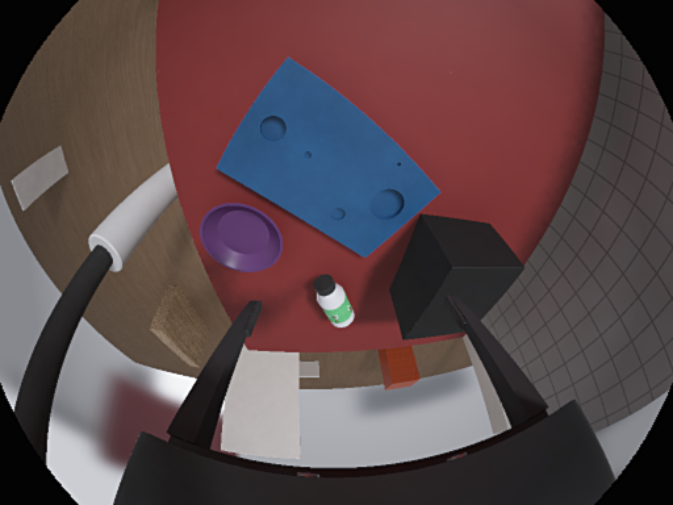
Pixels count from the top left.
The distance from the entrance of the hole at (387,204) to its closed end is 7 millimeters.
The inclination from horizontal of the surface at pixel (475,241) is 90°.
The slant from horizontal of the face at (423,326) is 1°.
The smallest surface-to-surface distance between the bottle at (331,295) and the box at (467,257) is 68 millimeters.
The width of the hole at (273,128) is 25 millimeters.
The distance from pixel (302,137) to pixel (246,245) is 160 millimeters.
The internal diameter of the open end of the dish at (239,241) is 102 millimeters.
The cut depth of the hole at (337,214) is 4 millimeters.
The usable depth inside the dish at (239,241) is 16 millimeters.
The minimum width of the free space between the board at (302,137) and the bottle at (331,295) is 50 millimeters.
